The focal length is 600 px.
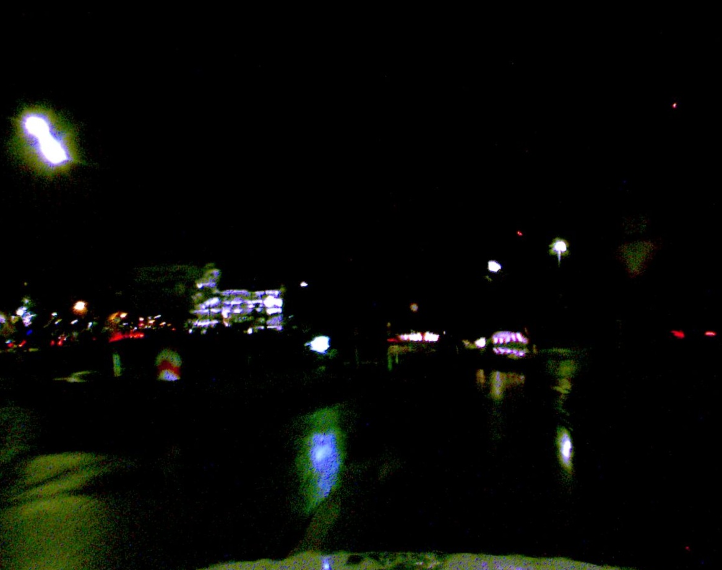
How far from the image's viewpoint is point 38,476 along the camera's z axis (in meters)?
6.52

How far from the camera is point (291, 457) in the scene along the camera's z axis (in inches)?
277

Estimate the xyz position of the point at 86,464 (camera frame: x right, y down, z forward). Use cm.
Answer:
(-321, 209, 704)

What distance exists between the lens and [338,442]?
796 centimetres

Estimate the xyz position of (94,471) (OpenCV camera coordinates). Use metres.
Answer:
(-3.02, 2.09, 6.80)

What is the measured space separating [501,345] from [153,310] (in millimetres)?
20055

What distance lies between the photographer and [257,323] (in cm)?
3389

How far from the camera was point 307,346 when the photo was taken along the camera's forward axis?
110 feet

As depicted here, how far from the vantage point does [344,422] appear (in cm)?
974

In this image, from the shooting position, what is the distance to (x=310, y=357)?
28541 millimetres

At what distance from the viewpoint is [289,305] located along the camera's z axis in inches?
1347

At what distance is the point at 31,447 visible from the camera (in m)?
8.28

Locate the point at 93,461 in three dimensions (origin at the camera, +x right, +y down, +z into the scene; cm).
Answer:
(-321, 210, 721)
